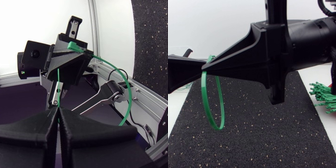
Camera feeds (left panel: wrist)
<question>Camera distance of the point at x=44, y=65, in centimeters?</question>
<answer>approximately 18 centimeters</answer>
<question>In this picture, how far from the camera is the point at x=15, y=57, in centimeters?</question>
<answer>approximately 60 centimeters</answer>
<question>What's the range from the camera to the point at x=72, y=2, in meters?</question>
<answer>approximately 0.60 meters</answer>
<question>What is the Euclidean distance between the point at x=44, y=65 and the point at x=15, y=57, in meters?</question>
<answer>approximately 0.57 meters</answer>
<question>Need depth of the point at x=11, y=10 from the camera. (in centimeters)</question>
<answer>approximately 48 centimeters</answer>
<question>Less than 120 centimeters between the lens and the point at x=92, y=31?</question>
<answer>yes</answer>
